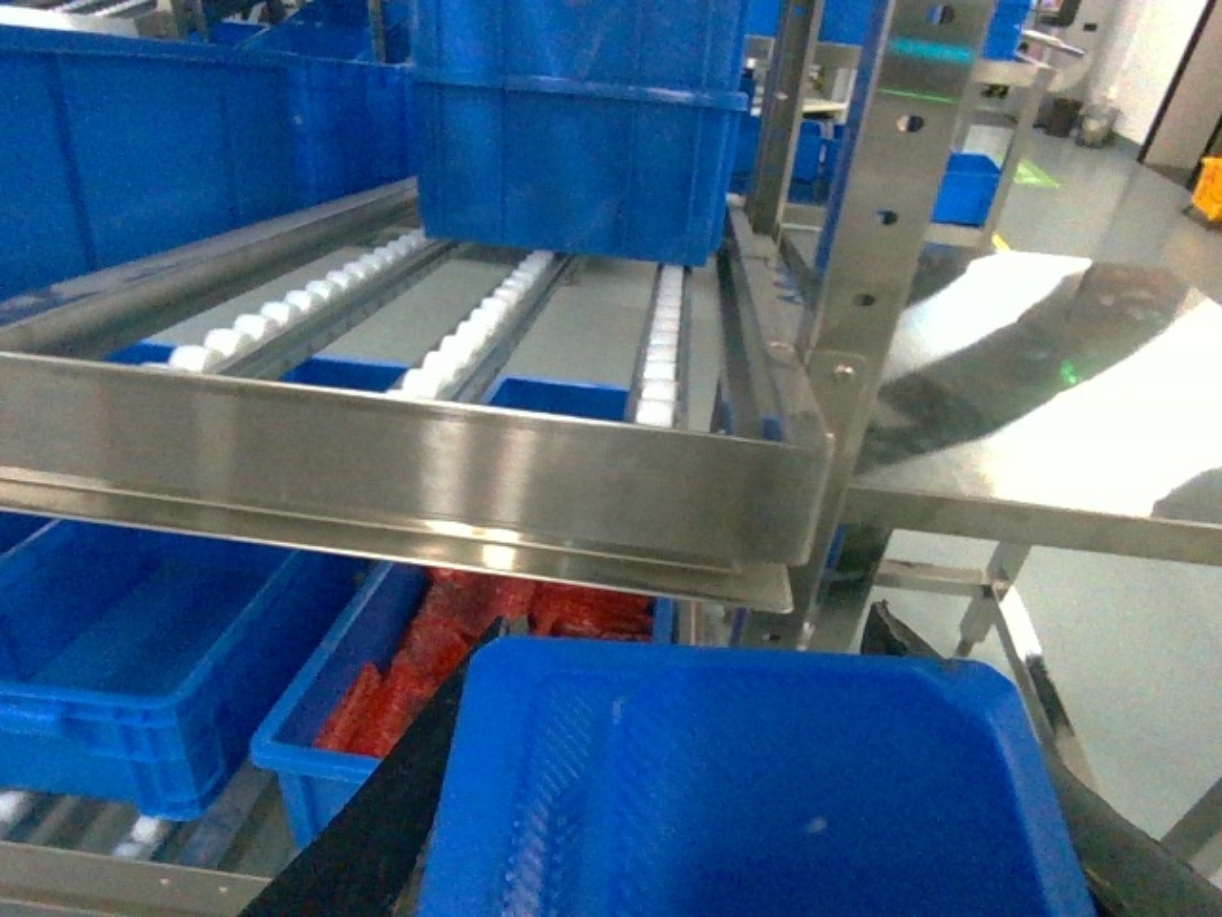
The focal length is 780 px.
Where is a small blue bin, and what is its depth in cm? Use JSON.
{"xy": [766, 803], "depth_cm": 6.2}
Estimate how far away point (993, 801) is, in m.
0.06
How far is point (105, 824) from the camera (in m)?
0.79
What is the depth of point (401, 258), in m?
0.78
